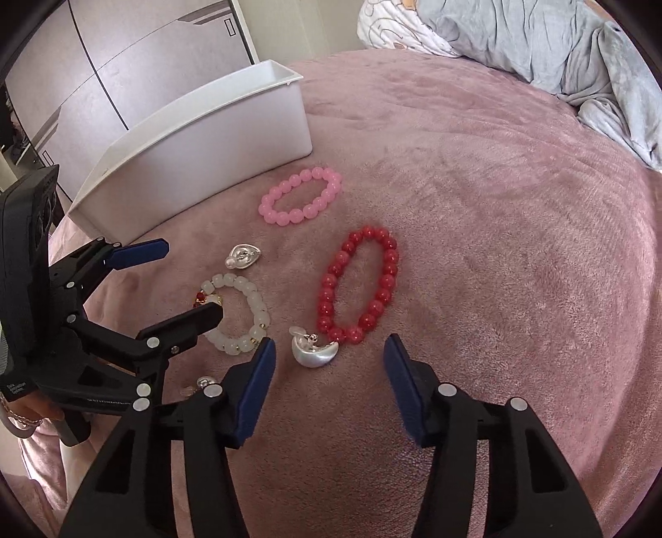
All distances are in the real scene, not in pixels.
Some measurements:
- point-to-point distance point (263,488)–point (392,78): 609 millimeters
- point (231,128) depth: 200 millimeters
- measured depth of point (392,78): 393 millimeters
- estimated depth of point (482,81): 377 millimeters
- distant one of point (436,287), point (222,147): point (222,147)
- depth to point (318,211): 203 millimeters
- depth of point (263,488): 88 millimeters
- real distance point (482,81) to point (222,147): 580 millimeters
